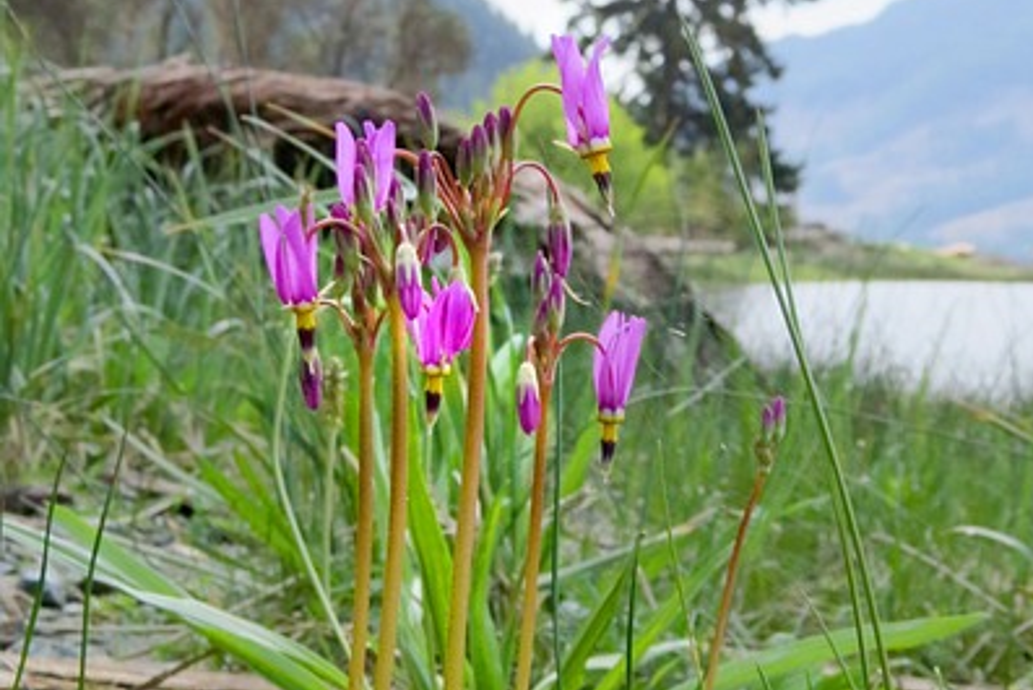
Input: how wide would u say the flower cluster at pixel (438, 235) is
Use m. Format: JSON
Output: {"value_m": 0.087}
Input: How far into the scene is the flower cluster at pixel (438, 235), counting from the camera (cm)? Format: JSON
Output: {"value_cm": 76.6}
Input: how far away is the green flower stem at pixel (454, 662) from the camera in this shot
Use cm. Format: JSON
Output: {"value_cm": 70.2}
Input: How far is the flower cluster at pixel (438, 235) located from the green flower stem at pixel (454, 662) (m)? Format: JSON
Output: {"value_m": 0.134}
